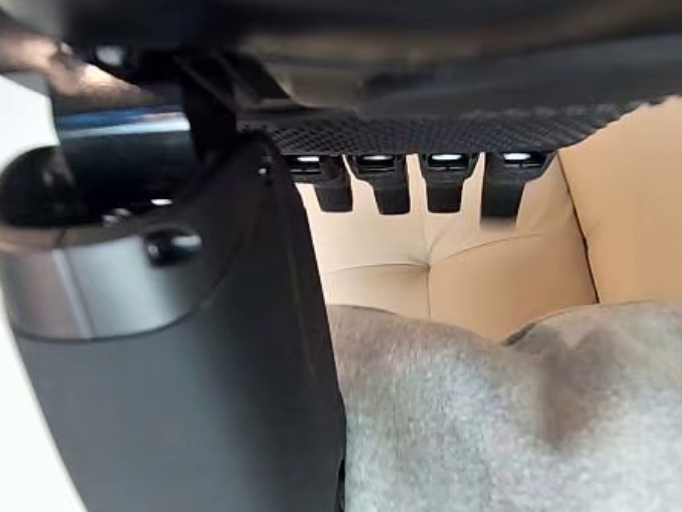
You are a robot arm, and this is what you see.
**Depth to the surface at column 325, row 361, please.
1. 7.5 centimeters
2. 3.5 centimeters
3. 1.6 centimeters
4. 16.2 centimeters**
1.

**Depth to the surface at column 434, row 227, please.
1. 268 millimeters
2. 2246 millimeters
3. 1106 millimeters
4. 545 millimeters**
4.

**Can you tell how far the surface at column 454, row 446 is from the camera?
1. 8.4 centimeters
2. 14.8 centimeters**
1.

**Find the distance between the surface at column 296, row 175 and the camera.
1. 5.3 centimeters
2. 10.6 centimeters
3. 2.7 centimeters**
2.

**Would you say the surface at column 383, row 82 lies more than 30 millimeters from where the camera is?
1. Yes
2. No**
1.

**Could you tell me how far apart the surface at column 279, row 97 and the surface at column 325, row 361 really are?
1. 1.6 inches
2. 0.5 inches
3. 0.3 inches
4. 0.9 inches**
1.

